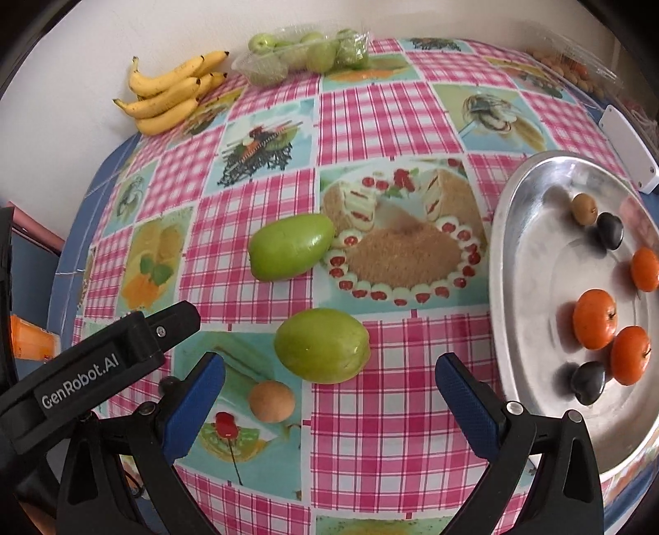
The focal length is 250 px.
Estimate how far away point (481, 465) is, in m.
0.099
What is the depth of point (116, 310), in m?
0.216
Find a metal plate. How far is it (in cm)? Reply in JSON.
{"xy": [525, 288], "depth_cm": 12.3}
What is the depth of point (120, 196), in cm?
29.8
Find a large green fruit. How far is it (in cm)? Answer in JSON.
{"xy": [321, 346], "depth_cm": 11.7}
